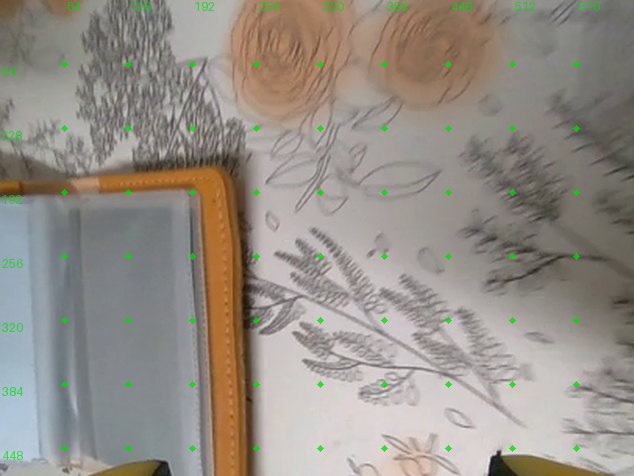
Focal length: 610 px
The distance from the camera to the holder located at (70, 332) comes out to 20.9cm.
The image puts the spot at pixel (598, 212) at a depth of 12.0cm.
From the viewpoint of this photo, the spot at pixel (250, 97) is 17.0cm away.
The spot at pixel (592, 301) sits 12.2cm from the camera.
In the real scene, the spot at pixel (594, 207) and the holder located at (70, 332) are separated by 17.0cm, point to point.
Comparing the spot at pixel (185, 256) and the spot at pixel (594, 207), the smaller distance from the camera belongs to the spot at pixel (594, 207).
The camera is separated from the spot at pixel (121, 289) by 19.3cm.
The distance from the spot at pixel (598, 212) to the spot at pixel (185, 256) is 10.9cm.
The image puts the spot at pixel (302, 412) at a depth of 16.5cm.
